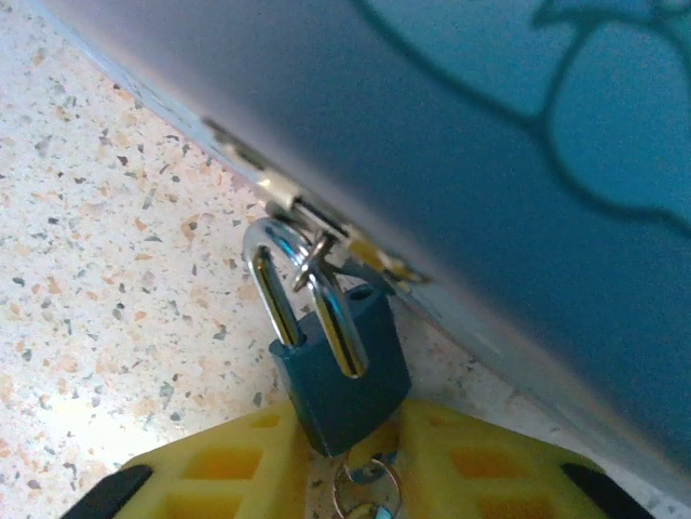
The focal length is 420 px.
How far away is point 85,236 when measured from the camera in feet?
0.32

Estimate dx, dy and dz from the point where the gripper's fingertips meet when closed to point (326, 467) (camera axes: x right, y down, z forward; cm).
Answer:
(-0.6, 1.1, 0.1)

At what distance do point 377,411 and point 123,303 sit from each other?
63 millimetres

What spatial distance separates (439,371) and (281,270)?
43 mm

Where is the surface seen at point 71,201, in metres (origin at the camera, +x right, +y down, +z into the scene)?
(-0.065, -0.015, 0.099)

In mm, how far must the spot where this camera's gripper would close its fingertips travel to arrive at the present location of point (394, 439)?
10

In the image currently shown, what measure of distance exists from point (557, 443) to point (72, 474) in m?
0.11

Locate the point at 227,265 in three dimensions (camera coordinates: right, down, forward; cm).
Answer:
(-2.8, 0.0, 9.8)

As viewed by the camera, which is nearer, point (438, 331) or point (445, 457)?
point (445, 457)

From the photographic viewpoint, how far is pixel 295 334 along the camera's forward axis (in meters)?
0.07

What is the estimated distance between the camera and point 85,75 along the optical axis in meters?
0.10

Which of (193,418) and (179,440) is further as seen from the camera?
(193,418)

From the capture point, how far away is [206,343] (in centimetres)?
9.6

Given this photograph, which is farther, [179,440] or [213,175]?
[213,175]

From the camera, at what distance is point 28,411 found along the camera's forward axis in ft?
0.31

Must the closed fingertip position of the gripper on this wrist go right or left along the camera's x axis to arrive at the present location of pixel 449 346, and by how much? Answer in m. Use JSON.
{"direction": "right", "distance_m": 0.022}

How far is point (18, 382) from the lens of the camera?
3.76 inches

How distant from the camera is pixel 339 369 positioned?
0.245 feet

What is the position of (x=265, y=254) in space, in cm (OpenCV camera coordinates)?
(-1.4, -0.2, 7.1)

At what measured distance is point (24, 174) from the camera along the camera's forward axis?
0.10m

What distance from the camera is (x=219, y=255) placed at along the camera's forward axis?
9.8cm
